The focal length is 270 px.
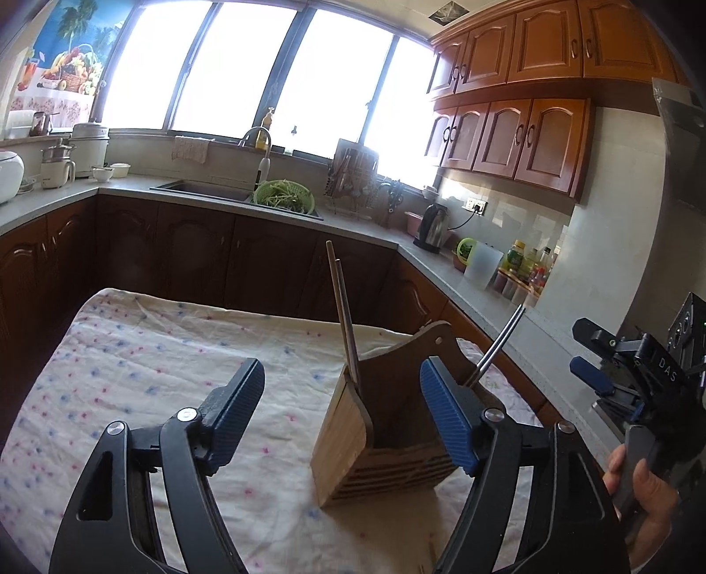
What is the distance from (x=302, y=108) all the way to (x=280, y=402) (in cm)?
173.8

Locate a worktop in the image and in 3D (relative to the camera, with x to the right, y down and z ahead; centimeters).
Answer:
(132, 353), at (-27.5, 8.5, 27.7)

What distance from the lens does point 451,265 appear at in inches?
44.76

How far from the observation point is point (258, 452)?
23.5 cm

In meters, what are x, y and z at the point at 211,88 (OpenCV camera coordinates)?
(-0.839, -1.311, 1.272)

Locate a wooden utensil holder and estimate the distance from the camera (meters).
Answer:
[388, 423], 0.212 meters

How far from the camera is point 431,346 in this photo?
8.24 inches

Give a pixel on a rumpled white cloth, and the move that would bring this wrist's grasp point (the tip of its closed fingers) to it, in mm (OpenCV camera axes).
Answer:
[146, 375], offset (-236, 70, 129)

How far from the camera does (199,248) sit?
1023 millimetres

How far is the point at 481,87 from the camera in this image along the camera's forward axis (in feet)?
2.923

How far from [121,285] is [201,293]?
1.433 feet

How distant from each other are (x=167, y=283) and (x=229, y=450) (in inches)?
48.35

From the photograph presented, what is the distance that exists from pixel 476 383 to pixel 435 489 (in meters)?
0.141

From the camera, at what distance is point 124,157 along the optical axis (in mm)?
1155

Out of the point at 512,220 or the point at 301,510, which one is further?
the point at 512,220

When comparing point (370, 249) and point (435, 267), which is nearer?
point (435, 267)

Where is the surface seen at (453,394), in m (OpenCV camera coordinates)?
(0.039, 0.036, 0.083)

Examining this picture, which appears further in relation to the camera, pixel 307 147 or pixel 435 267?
pixel 307 147

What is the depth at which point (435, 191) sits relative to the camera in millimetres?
1750

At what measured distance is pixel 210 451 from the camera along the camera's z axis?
0.060 metres
